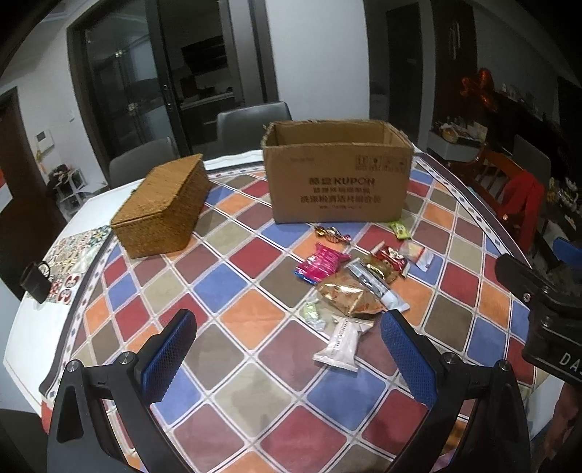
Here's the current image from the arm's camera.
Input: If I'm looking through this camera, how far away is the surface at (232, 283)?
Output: approx. 32.6 cm
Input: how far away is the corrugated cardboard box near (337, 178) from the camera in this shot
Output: approx. 32.6 cm
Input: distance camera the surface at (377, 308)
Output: approx. 24.9 cm
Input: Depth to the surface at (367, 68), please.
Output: approx. 101.8 cm
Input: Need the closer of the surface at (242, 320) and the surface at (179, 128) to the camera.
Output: the surface at (242, 320)
